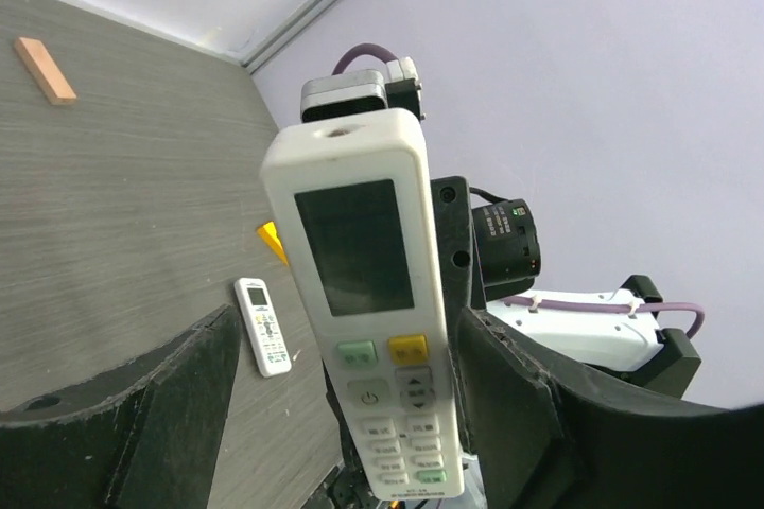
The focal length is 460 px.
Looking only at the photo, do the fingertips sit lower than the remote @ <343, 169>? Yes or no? Yes
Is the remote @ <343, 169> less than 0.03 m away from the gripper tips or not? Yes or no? No
